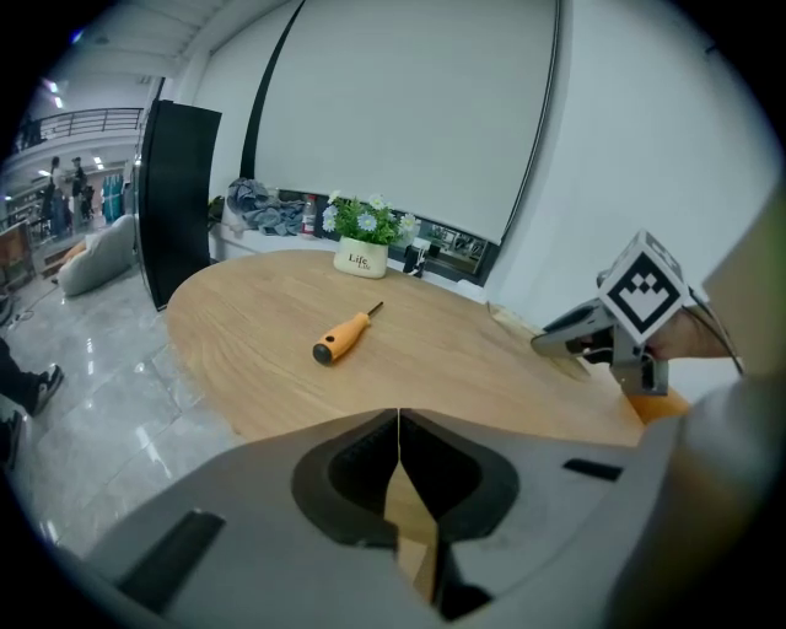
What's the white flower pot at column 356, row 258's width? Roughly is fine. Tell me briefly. Somewhere near 7 cm.
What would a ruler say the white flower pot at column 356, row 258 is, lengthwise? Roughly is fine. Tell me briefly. I'd put the white flower pot at column 356, row 258 at 11 cm.
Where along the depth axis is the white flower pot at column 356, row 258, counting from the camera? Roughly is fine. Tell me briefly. Close to 39 cm.
